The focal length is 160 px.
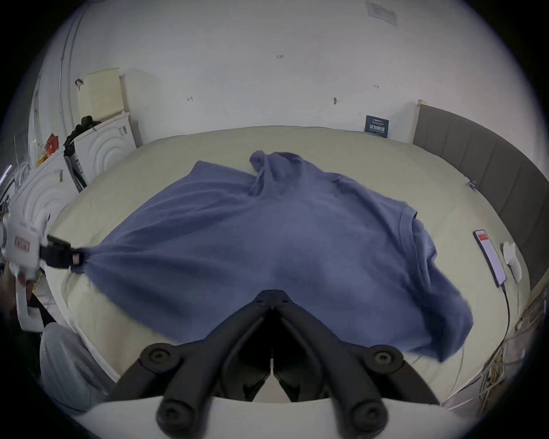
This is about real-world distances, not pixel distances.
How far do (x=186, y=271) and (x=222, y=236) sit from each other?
2.56 inches

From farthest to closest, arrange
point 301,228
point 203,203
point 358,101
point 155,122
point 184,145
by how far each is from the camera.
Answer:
point 155,122 → point 358,101 → point 184,145 → point 203,203 → point 301,228

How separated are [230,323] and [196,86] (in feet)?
4.25

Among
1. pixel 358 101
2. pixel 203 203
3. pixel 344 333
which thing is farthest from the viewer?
pixel 358 101

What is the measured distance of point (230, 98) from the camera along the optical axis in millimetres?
837

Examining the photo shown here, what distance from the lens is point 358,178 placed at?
334 millimetres

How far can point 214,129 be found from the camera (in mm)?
991

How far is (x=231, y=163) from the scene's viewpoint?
1.326ft

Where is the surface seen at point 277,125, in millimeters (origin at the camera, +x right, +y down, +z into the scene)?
(17, -610, 935)

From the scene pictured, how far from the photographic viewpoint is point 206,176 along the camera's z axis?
0.32 m

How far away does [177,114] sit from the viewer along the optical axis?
2.979 ft

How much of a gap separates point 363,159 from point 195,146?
2.179 ft

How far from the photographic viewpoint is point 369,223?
0.23 m

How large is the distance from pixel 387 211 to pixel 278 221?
188 mm

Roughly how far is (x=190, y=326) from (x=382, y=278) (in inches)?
9.25

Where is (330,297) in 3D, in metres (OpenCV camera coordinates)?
(0.061, 0.084, 0.158)

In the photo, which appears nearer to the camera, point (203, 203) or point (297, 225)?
point (297, 225)

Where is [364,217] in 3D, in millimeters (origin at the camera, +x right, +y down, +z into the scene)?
(147, -4, 240)

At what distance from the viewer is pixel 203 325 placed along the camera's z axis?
0.13 meters

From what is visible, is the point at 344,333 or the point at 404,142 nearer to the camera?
the point at 344,333

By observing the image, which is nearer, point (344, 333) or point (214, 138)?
point (344, 333)

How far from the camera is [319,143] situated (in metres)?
0.55

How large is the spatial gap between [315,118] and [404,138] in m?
0.67
